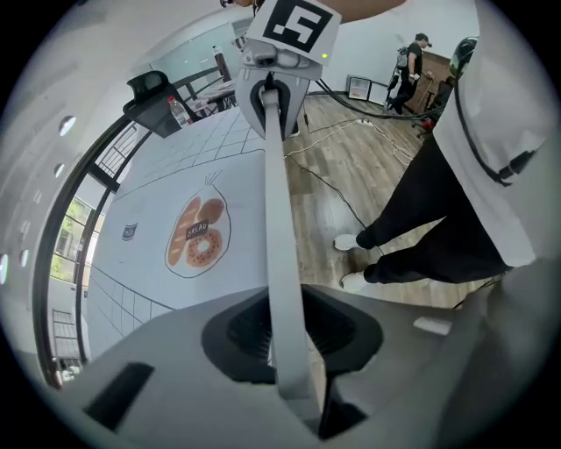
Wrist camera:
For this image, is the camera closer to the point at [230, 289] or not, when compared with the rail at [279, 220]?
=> No.
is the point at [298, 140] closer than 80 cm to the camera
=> No.
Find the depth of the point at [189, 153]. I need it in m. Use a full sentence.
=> Measured from the camera, the point at [189, 153] is 0.315 m away.
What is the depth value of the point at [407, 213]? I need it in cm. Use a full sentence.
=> The point at [407, 213] is at a depth of 36.5 cm.
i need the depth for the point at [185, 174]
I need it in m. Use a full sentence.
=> The depth of the point at [185, 174] is 0.270 m.
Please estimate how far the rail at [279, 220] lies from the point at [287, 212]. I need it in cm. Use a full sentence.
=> The Euclidean distance from the rail at [279, 220] to the point at [287, 212] measures 0.9 cm.
